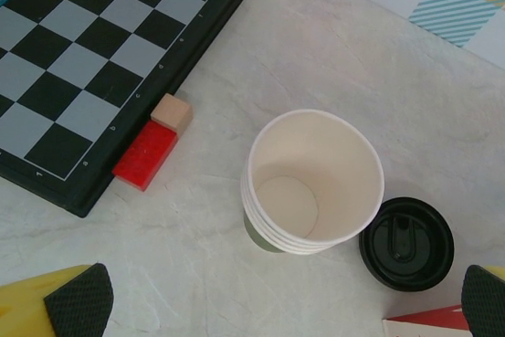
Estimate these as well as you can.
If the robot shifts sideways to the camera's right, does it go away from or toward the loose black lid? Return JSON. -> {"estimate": "toward"}
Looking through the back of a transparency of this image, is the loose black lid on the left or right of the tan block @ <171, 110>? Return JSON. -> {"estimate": "left"}
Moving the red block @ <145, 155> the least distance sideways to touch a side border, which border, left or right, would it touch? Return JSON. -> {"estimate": "left"}
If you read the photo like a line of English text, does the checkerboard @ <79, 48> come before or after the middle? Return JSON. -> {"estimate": "before"}
